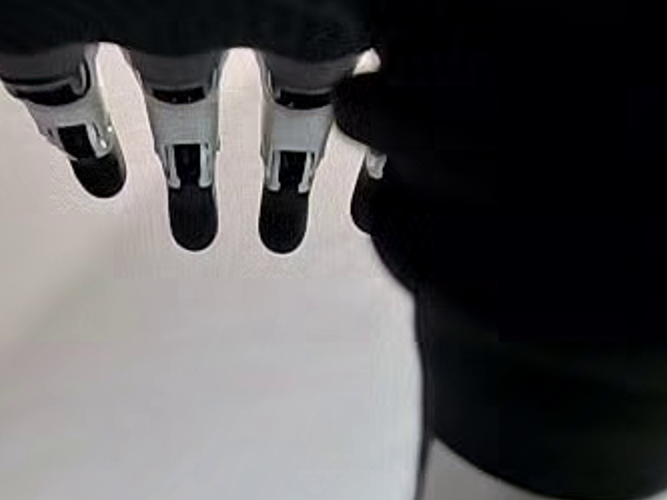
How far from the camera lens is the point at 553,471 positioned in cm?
12.5

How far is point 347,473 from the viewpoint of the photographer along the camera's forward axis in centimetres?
71.7

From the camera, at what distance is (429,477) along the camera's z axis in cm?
14.8

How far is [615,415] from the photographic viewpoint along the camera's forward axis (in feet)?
0.26

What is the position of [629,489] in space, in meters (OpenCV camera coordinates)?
(0.057, 0.047, 0.124)

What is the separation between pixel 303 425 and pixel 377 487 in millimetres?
124

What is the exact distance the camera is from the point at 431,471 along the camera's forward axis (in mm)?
148

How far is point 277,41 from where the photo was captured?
71 mm

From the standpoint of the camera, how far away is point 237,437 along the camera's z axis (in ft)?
2.51

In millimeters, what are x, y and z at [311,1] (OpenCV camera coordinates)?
(-3, -24, 66)

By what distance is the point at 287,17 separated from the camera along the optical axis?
0.07m

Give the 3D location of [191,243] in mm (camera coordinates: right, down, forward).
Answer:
(-43, -2, 189)

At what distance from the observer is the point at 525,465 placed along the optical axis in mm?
127

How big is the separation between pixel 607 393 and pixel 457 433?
64mm

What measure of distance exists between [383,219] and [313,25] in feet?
0.08
